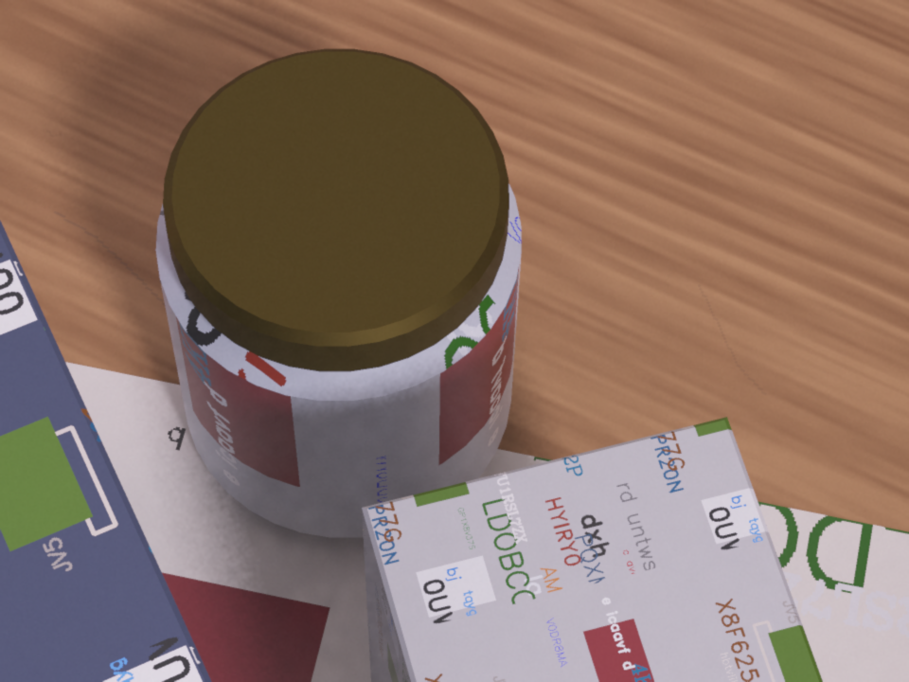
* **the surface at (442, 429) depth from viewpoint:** 0.540 m.
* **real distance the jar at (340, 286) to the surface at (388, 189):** 0.024 m.
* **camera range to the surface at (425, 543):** 0.430 m.
